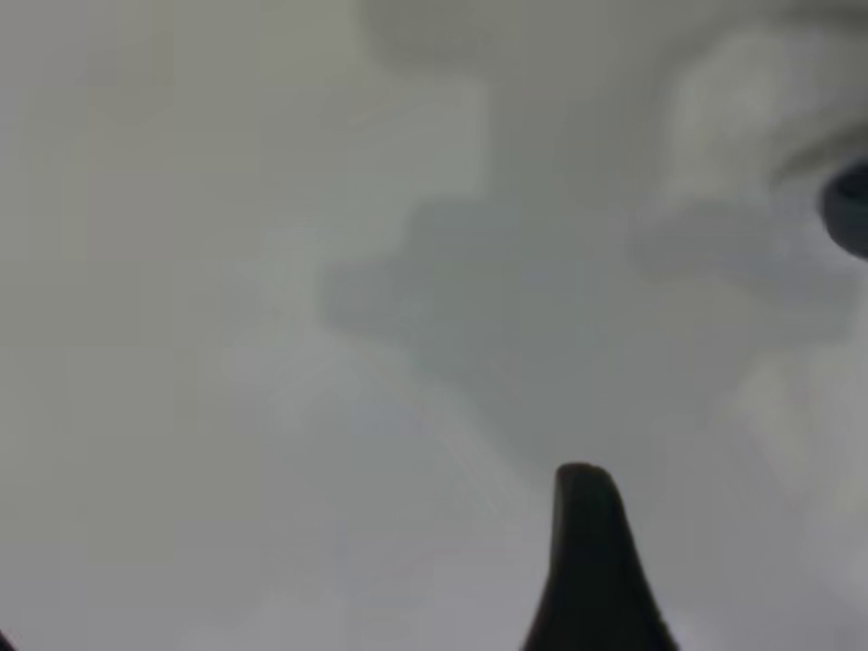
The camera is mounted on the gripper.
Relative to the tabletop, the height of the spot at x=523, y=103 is 0 millimetres.
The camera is 253 millimetres above the tabletop.
